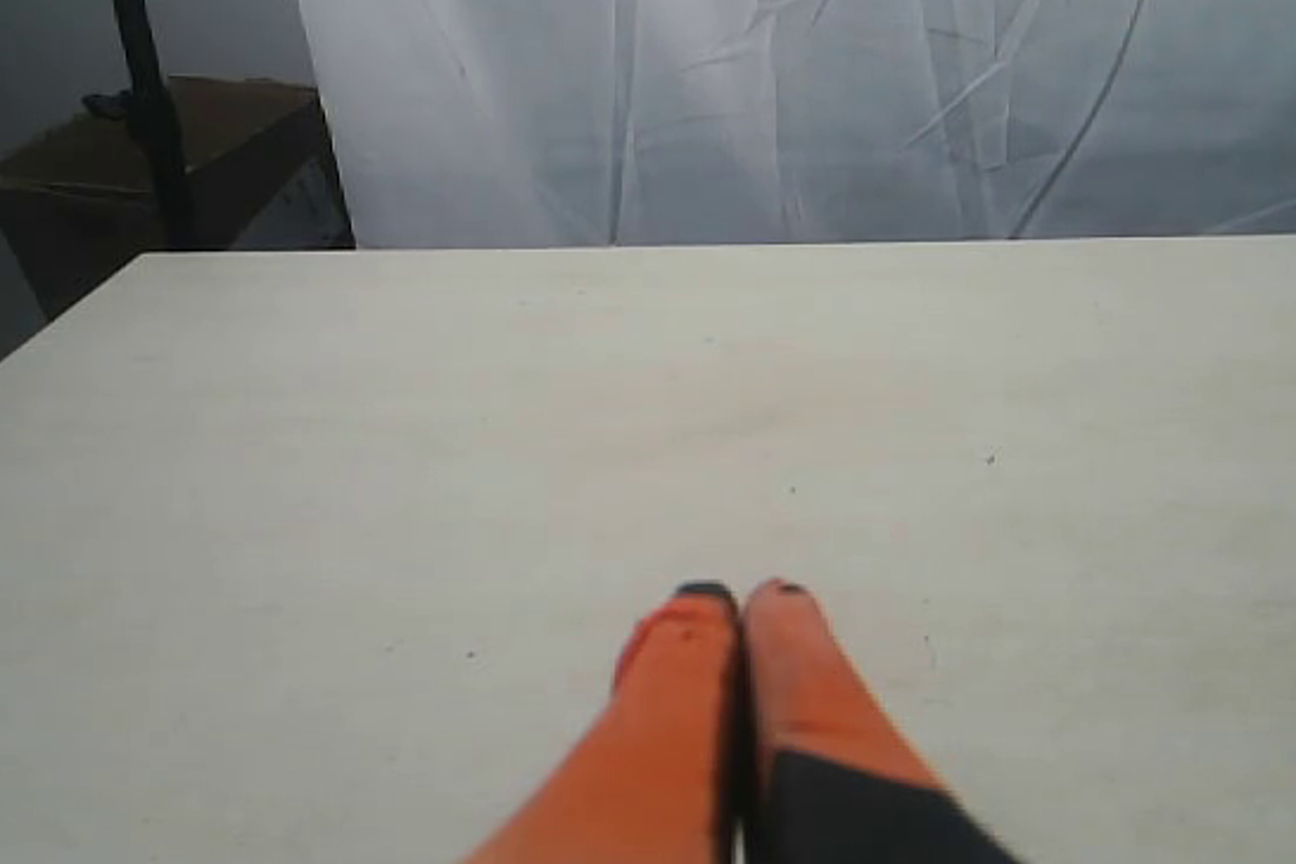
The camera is two hundred seventy-four millimetres above the table.
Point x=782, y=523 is zero millimetres above the table.
